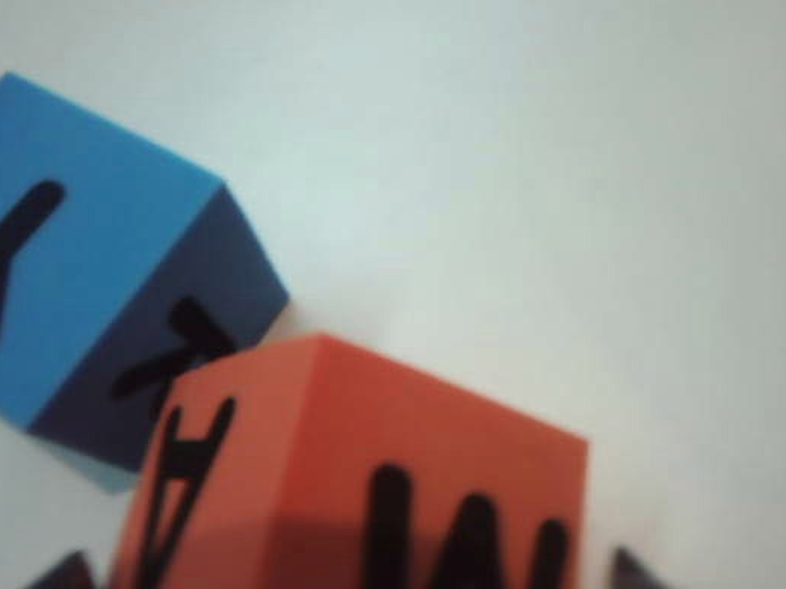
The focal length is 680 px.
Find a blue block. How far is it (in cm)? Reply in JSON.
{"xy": [91, 268], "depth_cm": 10.8}
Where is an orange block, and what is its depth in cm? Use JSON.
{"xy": [339, 506], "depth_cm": 7.4}
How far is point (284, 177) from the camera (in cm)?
17.5
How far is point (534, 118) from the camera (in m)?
0.178
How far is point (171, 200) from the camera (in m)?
0.114
